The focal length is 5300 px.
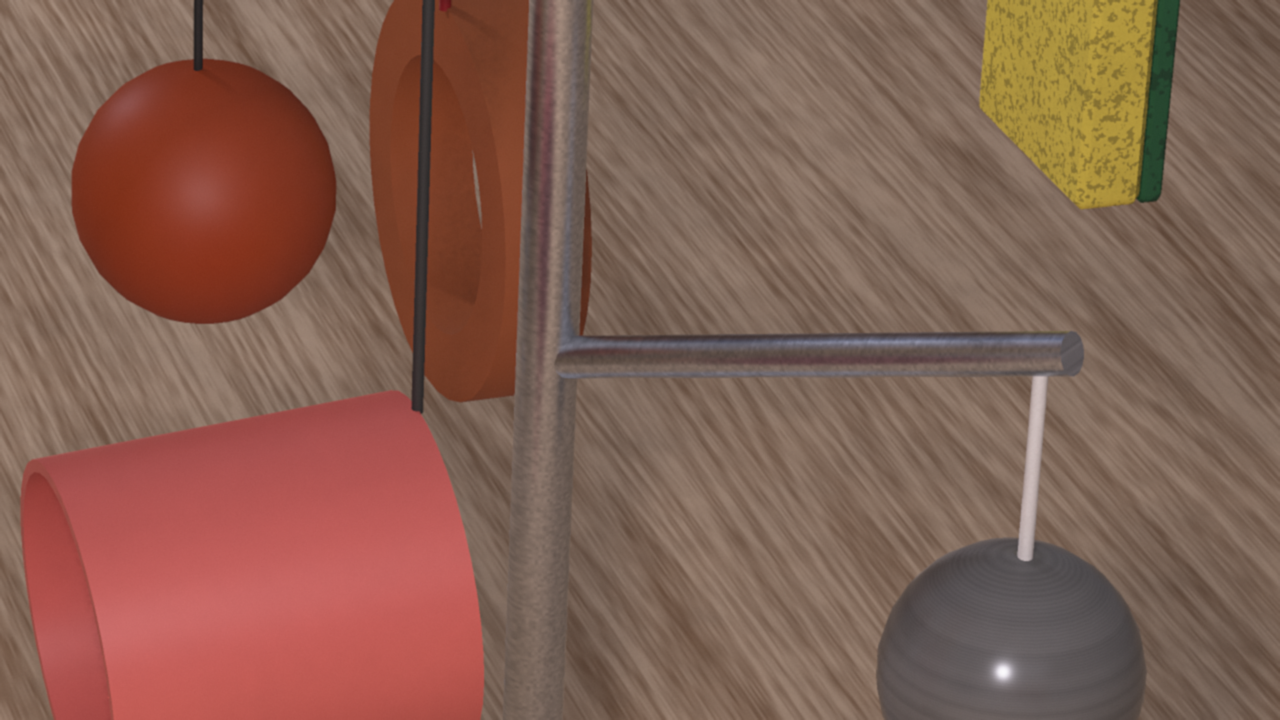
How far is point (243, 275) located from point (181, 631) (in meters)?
0.138

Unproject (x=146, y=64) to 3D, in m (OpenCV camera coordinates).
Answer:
(-0.191, -0.114, 2.052)

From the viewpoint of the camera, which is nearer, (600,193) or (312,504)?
(312,504)

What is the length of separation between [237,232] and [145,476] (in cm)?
10.5

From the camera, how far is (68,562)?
4.178ft

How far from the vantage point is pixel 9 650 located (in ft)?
5.350

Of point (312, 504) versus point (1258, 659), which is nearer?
point (312, 504)

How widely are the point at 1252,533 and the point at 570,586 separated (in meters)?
0.230

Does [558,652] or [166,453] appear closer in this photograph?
[166,453]

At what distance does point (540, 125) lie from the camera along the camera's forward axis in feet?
4.335

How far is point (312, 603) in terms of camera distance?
47.59 inches

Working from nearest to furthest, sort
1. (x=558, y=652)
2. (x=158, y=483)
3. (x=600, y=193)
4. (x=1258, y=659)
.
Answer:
(x=158, y=483) < (x=558, y=652) < (x=1258, y=659) < (x=600, y=193)

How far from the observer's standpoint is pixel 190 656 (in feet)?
3.939

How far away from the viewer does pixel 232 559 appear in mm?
1206

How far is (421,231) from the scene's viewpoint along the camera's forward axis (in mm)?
1220

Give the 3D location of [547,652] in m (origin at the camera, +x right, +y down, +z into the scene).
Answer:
(-0.024, 0.077, 1.386)

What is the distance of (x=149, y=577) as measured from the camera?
1.200 m

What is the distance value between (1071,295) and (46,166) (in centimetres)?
38.3

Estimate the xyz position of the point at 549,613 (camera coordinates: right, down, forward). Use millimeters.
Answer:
(-24, 66, 1381)

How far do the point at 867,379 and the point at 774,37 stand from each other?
30.8 cm

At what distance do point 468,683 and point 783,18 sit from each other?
92.6 centimetres

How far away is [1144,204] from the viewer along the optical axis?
6.474ft

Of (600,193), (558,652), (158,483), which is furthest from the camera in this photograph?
(600,193)
